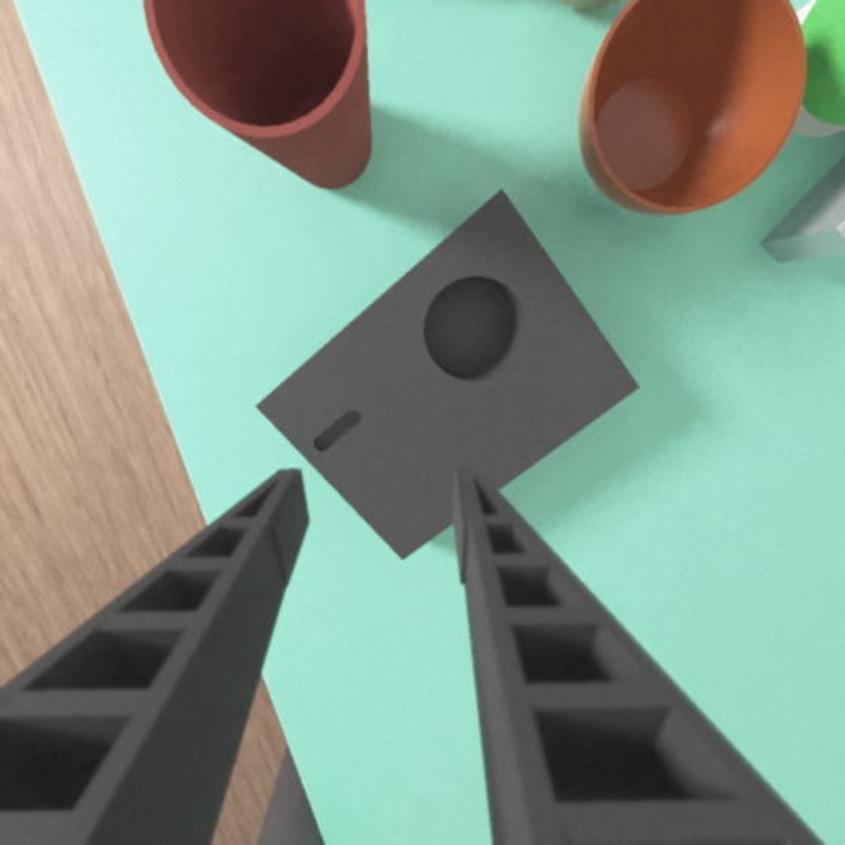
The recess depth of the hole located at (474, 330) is 3 centimeters.
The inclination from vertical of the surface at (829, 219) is 0 degrees.
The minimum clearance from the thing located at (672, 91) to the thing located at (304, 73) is 9 centimeters.
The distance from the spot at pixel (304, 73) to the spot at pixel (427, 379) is 16 centimeters.
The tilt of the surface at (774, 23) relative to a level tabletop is 86 degrees.
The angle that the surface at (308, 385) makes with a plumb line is 90 degrees.
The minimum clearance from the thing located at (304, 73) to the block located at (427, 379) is 5 centimeters.
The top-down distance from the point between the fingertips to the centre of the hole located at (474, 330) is 5 centimeters.
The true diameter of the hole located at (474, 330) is 5 centimeters.
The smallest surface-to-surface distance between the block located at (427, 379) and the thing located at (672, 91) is 4 centimeters.
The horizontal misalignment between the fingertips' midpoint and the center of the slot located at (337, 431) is 4 centimeters.
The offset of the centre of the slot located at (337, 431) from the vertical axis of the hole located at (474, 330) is 9 centimeters.
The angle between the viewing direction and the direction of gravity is 15 degrees.
